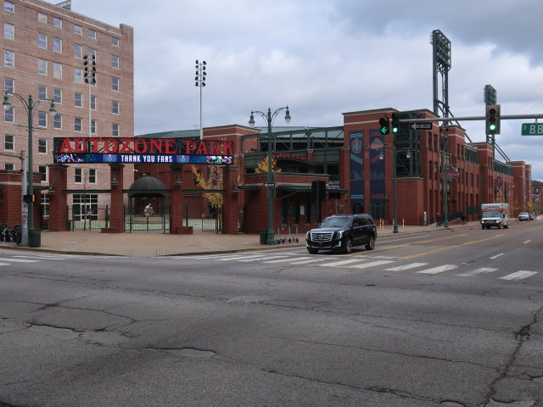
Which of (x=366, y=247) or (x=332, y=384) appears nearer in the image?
(x=332, y=384)

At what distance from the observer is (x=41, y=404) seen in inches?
210

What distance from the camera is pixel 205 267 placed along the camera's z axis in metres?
17.7

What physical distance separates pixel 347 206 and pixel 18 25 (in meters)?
45.3

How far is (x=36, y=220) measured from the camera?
3928 centimetres

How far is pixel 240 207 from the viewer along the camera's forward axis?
4112 cm

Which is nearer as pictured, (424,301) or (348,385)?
(348,385)

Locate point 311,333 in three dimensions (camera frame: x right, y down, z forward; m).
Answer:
(0.66, 2.12, 8.29)

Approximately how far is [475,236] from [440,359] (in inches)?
1375

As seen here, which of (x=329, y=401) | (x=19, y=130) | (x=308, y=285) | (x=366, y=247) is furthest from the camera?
(x=19, y=130)

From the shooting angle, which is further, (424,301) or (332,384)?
(424,301)

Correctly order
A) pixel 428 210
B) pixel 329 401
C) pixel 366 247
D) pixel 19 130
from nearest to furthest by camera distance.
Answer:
pixel 329 401 < pixel 366 247 < pixel 19 130 < pixel 428 210

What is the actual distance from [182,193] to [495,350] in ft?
108

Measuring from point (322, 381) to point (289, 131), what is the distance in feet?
234

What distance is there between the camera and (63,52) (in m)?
60.8

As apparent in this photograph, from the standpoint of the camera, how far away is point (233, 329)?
850 cm

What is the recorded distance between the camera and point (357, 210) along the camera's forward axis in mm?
68938

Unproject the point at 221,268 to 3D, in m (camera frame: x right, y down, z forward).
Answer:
(-1.73, 2.23, 17.45)

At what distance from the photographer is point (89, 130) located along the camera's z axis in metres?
57.9

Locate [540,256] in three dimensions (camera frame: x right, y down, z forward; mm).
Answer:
(12036, 2377, 22797)

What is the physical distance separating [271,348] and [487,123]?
1721 cm

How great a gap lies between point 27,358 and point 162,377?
2216mm

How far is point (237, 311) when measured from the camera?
10008 millimetres
